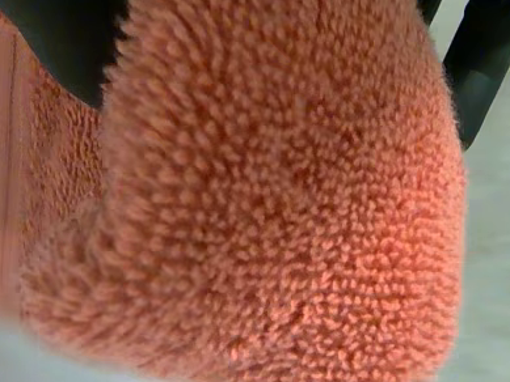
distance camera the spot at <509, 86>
53.7 cm
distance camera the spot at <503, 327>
50.3 cm
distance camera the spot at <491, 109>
54.1 cm
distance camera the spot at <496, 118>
53.7 cm
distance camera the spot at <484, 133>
54.1 cm
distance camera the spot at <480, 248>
52.3 cm
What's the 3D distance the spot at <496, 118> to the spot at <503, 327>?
21.5 cm
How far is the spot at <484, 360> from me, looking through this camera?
50.6 cm
